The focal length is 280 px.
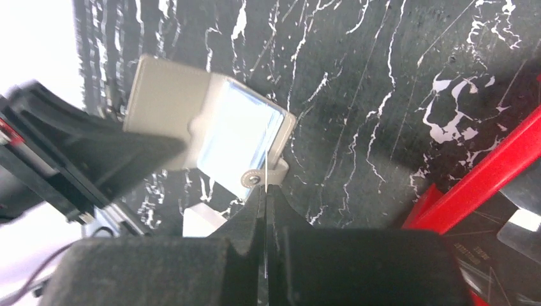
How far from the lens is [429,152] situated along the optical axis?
181mm

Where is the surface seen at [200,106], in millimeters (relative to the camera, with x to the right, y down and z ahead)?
(-66, -46, 258)

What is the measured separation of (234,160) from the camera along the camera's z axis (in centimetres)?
26.7

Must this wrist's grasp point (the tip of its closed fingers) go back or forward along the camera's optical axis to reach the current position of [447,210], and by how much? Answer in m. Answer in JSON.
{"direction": "back", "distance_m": 0.039}

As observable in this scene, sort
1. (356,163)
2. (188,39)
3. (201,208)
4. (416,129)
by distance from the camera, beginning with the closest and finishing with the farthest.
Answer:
(416,129) < (356,163) < (188,39) < (201,208)

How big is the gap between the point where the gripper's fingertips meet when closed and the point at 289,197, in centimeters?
11.7

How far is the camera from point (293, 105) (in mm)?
238

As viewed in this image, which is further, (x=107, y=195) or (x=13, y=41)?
(x=13, y=41)

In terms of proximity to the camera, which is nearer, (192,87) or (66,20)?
(192,87)

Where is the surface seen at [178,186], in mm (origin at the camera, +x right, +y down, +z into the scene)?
(-127, 42, 379)

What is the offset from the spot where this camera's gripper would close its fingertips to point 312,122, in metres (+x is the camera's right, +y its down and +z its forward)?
(0.037, -0.047, 0.081)

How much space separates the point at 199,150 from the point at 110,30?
267 mm

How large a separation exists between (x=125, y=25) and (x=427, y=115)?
15.24 inches

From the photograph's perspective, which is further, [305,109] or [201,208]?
[201,208]

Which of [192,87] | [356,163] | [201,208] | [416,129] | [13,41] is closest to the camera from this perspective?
[416,129]

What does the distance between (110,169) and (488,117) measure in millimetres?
270

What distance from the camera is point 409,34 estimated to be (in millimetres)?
173

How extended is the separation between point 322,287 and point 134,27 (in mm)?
420

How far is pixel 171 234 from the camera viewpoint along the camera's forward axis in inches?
16.77

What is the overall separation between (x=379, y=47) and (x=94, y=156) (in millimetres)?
228

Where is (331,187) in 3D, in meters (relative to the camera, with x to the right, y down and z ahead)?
(0.051, 0.027, 0.233)

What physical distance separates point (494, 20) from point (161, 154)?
0.254 metres

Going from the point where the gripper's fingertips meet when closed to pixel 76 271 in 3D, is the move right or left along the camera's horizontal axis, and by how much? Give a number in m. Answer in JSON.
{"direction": "left", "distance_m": 0.020}

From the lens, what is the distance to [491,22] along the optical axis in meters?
0.148

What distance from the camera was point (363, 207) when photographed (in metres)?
0.219

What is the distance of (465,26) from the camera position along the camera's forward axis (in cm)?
15.5

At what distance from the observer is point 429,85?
0.173 m
